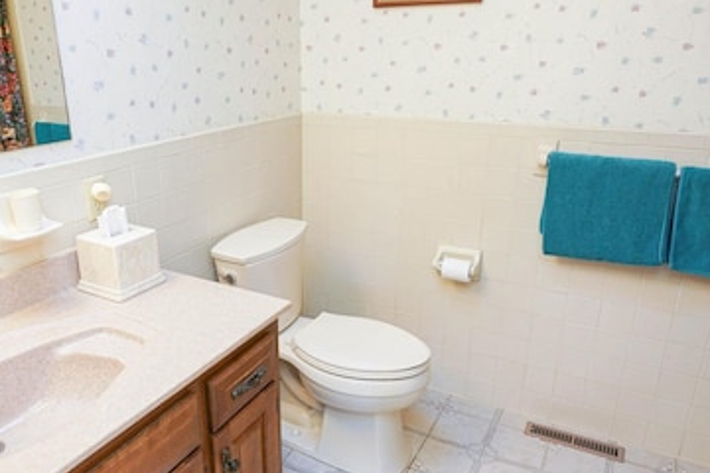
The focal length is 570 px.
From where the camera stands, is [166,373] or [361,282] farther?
[361,282]

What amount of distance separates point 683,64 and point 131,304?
1686 millimetres

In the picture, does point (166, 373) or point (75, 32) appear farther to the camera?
point (75, 32)

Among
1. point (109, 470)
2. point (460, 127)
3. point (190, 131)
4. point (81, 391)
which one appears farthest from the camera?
point (460, 127)

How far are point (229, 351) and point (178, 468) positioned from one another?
0.83 ft

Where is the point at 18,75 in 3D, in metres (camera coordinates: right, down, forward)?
(-0.77, -0.37, 1.24)

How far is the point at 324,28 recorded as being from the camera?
7.18 feet

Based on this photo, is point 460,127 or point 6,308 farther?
point 460,127

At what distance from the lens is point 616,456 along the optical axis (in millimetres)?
2120

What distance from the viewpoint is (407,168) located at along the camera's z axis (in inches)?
86.6

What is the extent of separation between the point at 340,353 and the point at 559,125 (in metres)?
1.03

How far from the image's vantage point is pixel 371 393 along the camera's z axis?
1771 millimetres

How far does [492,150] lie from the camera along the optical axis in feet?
6.73

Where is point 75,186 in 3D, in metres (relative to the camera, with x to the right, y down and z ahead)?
(-0.71, -0.13, 1.39)

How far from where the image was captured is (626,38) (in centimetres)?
181

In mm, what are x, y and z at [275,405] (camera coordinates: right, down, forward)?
(-213, 437, 1458)

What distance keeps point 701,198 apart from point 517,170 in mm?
530

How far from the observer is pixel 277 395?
1465mm

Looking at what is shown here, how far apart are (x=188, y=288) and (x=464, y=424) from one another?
4.32ft

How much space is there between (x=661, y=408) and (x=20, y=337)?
80.0 inches

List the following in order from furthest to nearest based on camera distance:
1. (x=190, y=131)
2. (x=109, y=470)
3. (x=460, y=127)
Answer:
(x=460, y=127) → (x=190, y=131) → (x=109, y=470)

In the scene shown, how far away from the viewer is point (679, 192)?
1.81 meters

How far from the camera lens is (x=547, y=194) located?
1952mm
